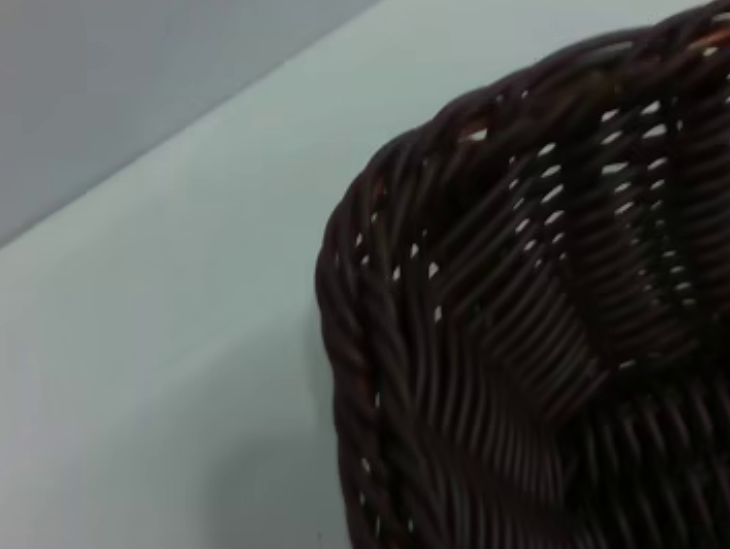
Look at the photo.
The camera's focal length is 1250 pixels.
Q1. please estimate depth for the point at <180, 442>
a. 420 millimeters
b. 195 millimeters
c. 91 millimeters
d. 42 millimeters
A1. a

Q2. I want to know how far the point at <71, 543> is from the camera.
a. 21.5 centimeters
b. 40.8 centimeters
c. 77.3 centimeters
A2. b

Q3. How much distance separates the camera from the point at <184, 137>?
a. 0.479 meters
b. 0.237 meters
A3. a

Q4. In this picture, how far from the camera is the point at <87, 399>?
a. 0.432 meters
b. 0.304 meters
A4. a

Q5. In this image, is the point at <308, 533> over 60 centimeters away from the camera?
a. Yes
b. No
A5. b

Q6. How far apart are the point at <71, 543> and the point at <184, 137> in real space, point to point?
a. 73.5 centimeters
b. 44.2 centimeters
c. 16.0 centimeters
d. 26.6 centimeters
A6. c

